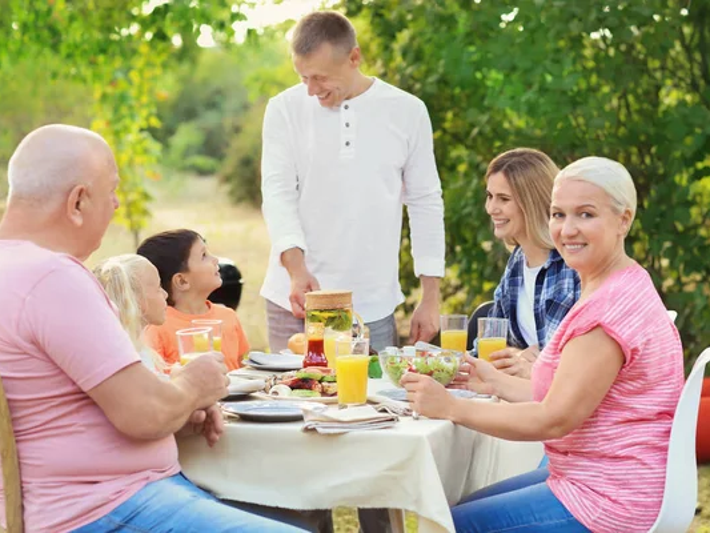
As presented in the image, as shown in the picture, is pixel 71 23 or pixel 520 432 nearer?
pixel 520 432

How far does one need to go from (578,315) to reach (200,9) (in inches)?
192

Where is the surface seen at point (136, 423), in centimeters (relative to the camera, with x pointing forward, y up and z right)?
(232, -30, -42)

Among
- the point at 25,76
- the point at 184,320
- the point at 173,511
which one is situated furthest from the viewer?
the point at 25,76

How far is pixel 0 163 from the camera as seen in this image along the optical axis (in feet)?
60.1

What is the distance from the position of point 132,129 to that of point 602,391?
297 inches

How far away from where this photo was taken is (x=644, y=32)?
5.95 metres

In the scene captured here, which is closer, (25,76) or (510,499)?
(510,499)

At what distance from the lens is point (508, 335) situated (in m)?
3.63

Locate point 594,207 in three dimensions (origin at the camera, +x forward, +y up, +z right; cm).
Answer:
(257, 13, 51)

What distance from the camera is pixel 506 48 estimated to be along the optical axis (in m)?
5.66

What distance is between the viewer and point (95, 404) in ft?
7.69

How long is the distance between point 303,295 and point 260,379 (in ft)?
2.78

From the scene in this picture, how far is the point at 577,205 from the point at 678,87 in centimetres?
407

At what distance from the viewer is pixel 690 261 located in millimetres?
6087

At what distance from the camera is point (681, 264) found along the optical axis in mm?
6192

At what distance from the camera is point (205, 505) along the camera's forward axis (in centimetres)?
243

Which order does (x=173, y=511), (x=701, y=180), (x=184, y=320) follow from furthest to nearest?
1. (x=701, y=180)
2. (x=184, y=320)
3. (x=173, y=511)

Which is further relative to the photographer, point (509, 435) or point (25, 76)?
point (25, 76)

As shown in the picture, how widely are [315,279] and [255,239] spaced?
12619 mm

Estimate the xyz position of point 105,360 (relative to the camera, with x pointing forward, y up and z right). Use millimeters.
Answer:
(2271, -177, -471)

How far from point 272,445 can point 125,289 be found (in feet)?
1.98

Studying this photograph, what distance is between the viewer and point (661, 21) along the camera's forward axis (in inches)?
231
